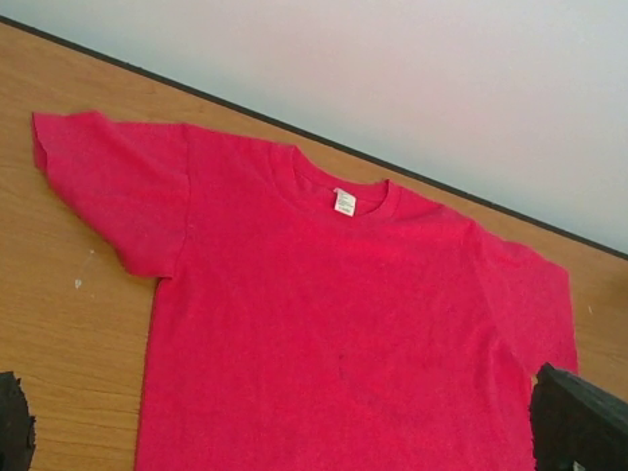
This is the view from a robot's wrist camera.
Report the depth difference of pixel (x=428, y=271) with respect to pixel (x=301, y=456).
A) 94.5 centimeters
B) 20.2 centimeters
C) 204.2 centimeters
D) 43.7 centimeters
B)
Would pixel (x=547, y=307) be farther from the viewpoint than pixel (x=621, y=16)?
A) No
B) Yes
B)
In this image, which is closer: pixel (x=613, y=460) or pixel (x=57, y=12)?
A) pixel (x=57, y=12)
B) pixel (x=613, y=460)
B)
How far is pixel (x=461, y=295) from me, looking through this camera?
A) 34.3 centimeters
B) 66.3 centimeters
B)
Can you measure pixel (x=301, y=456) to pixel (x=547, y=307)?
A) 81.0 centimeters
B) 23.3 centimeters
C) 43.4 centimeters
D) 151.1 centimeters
C)
